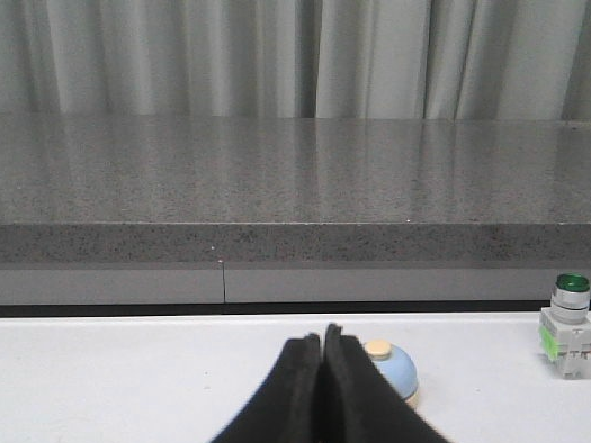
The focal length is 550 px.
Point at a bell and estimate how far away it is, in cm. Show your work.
Position in the image: (397, 367)
Edges: (375, 340), (417, 391)
Size in the image = sqrt((417 - 375)^2 + (391 - 340)^2) = 66 px
Physical size: about 4.9 cm
Distance = focal length * physical size / size in the image = 550 * 4.9 / 66 = 40.8 cm
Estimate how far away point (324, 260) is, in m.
0.53
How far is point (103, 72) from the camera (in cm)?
111.6
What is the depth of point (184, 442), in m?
0.38
